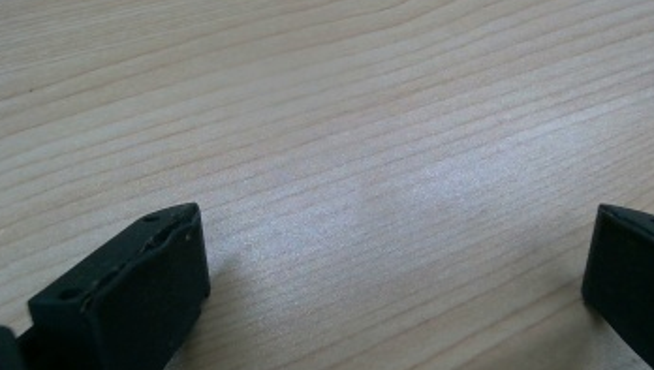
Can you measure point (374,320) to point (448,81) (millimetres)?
77 mm
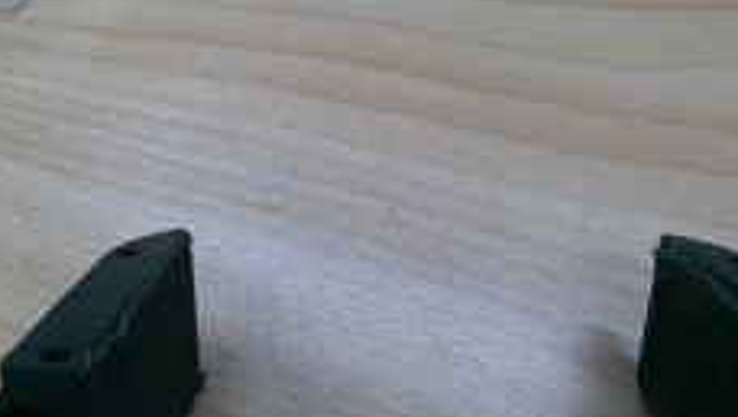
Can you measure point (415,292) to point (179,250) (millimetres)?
41 mm
